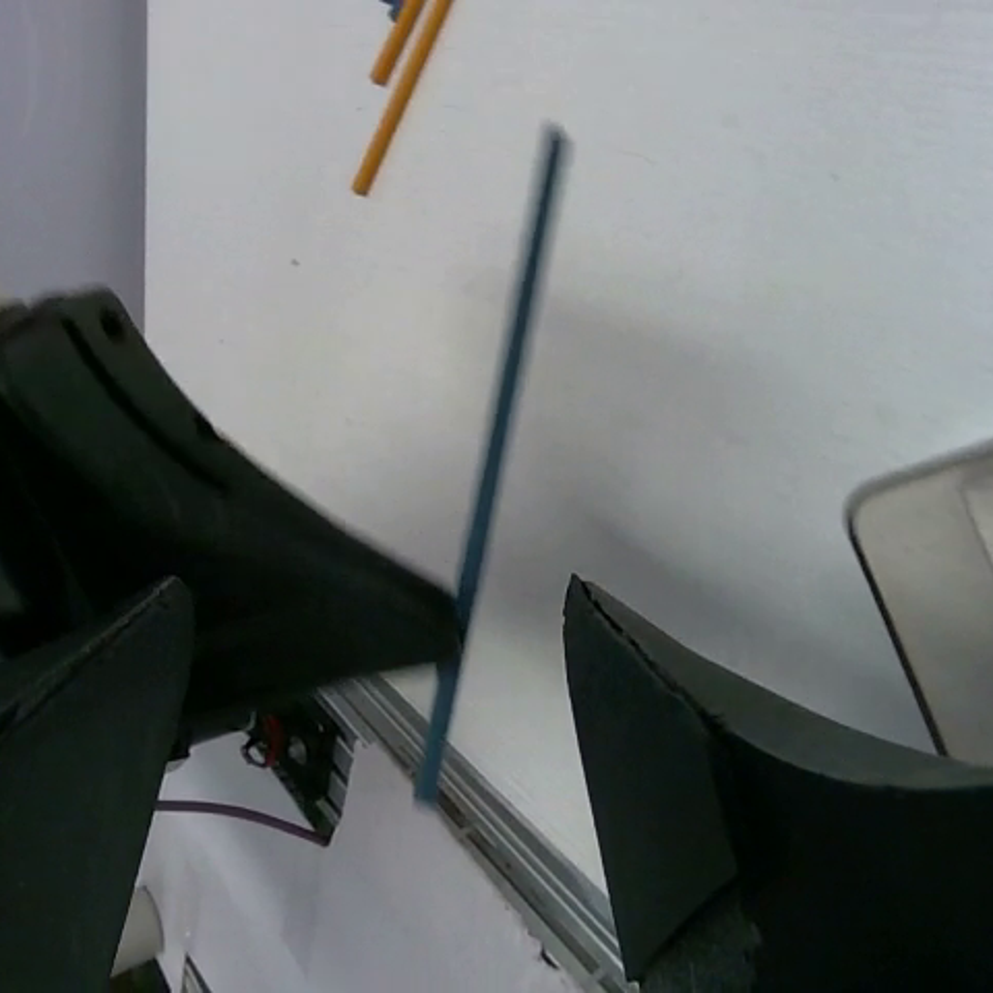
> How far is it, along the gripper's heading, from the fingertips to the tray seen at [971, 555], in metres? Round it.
0.05 m.
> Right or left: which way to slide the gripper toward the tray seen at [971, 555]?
Right.
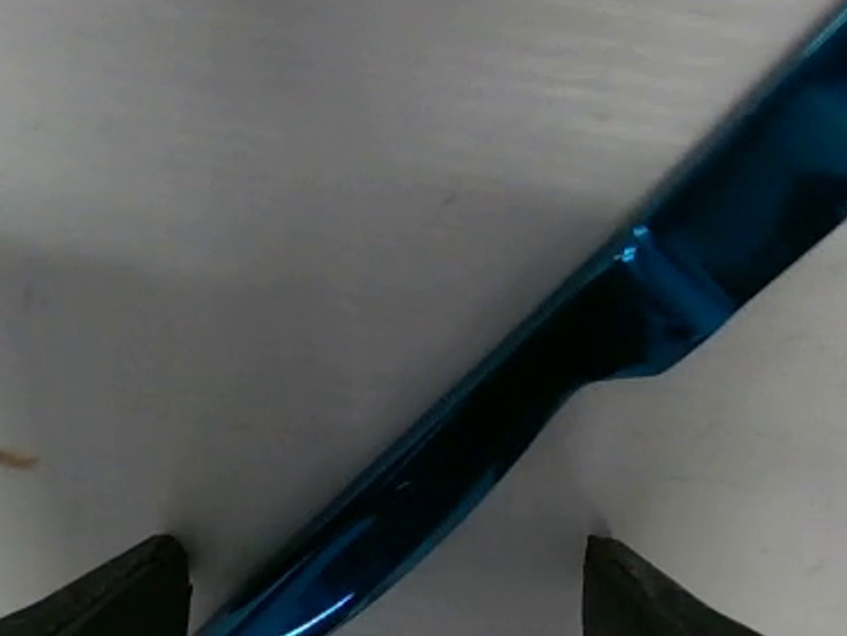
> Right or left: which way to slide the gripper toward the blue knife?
Right.
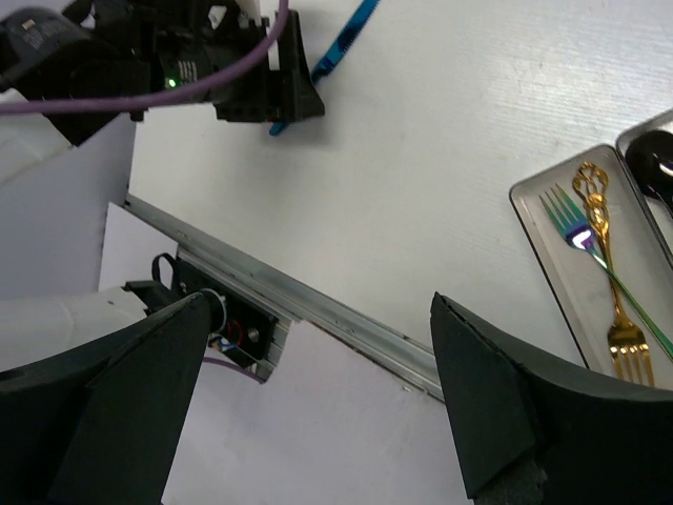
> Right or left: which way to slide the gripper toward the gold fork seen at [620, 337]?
Right.
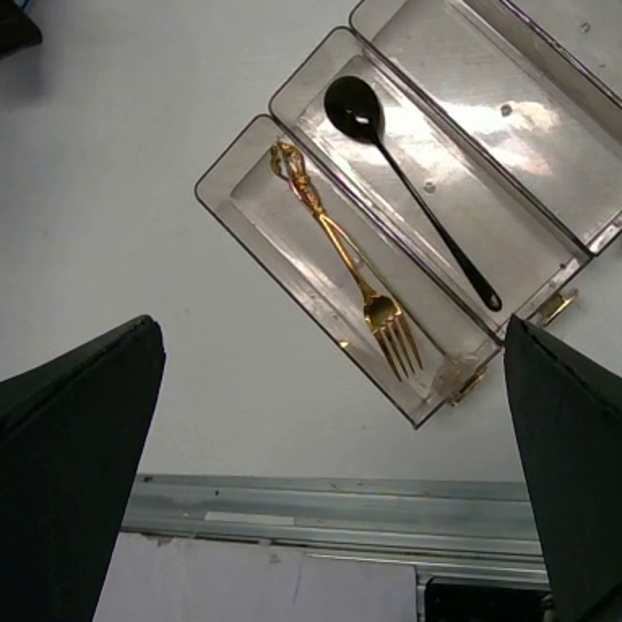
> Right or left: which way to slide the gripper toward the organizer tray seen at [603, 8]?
Right.
